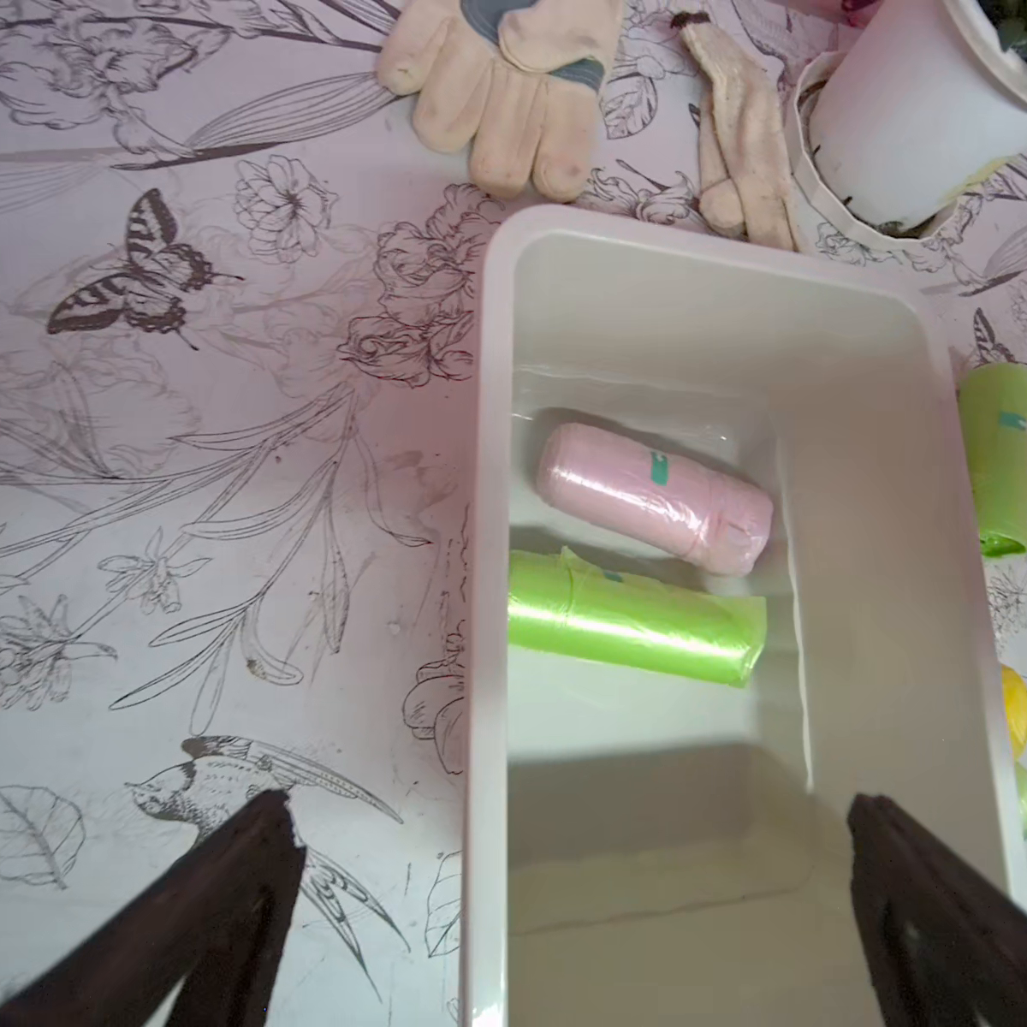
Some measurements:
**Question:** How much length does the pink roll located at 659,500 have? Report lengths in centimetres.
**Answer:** 13.7 cm

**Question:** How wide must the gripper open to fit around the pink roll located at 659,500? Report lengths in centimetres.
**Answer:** 4.9 cm

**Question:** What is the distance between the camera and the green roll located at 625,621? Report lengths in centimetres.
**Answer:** 29.4 cm

